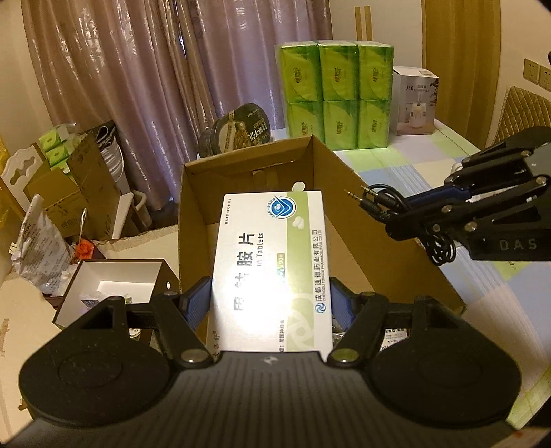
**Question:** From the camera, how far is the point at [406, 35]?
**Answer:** approx. 59.1 cm

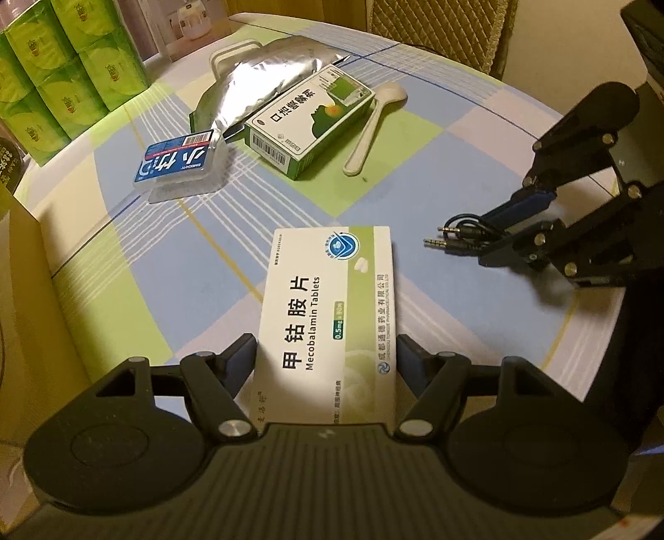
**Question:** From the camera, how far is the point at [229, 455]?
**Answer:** approx. 5.2 cm

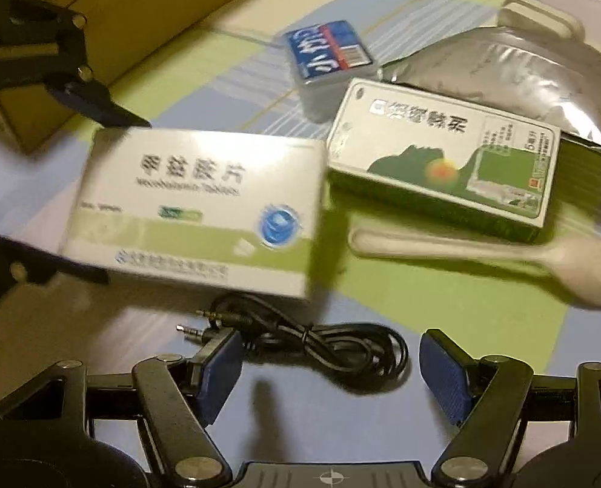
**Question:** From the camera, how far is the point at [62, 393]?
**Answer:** approx. 7.9 cm

